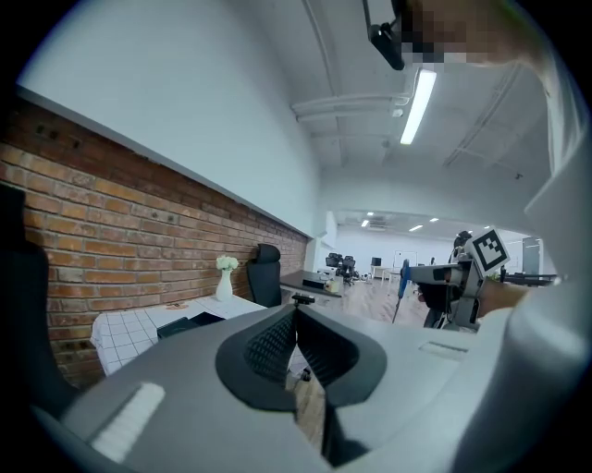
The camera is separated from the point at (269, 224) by 1.42 meters.
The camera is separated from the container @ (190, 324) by 0.39 meters.
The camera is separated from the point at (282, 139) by 1.20 meters.
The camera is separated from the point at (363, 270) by 5.17 meters.
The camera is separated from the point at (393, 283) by 4.92 meters.
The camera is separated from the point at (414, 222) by 4.32 meters.
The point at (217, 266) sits 0.75 meters from the camera.
